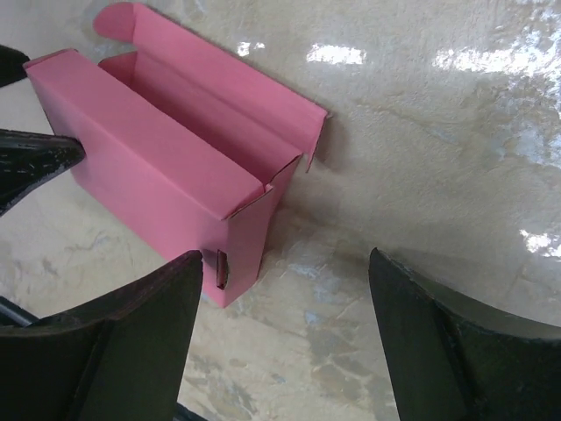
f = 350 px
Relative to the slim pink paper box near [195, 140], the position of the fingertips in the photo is lower.
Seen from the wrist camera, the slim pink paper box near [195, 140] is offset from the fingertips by 3.7 cm left.
